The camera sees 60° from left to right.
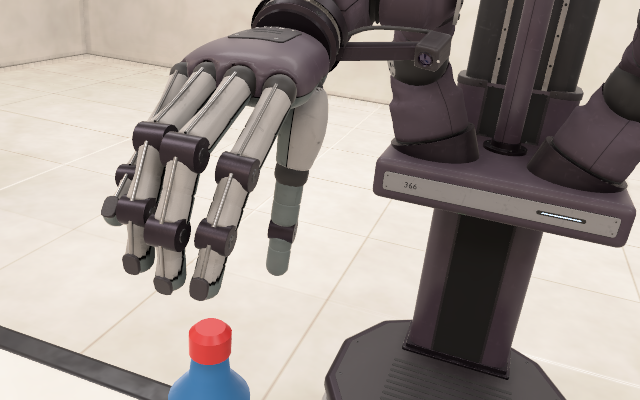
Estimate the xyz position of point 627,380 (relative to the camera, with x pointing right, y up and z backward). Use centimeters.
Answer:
(103.3, -60.7, -185.9)

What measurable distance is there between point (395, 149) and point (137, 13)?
17.867 feet

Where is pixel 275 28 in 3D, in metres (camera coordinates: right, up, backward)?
(-0.027, 0.104, -0.336)

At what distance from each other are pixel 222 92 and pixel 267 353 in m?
1.657

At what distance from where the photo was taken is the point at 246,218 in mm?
2727

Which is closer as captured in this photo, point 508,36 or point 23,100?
point 508,36

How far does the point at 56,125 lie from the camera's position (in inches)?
148.90

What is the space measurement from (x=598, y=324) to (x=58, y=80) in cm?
468.5

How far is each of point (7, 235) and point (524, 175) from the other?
219.1 cm

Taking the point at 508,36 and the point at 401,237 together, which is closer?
the point at 508,36

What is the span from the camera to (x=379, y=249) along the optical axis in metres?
2.556

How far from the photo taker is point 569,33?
3.647ft

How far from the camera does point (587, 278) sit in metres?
2.483

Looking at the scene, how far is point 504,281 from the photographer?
1.339 meters

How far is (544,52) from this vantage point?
1.139m

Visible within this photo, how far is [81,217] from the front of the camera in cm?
257.8

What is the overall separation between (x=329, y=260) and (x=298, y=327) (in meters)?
0.509

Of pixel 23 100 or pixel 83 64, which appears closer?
pixel 23 100

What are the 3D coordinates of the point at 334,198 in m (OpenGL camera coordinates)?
(0.080, 0.008, -3.058)

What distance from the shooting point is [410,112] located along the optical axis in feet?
3.374

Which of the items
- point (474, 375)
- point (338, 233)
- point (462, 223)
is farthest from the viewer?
point (338, 233)

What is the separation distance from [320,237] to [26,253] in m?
1.250

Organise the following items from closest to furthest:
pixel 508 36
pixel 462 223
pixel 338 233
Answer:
pixel 508 36 < pixel 462 223 < pixel 338 233
